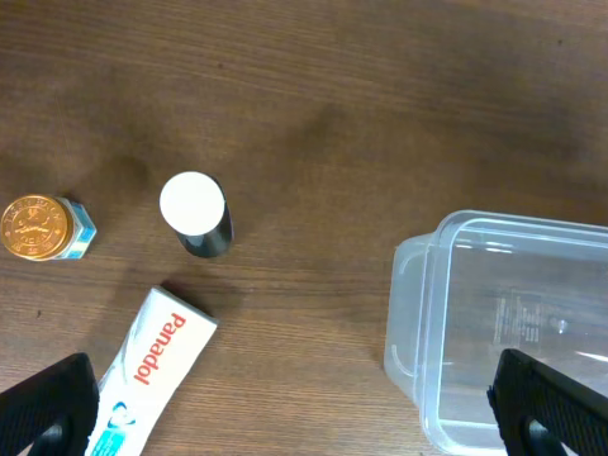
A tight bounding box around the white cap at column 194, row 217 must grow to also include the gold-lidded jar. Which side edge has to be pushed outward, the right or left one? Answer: left
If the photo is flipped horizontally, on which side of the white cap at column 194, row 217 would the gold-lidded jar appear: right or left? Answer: right
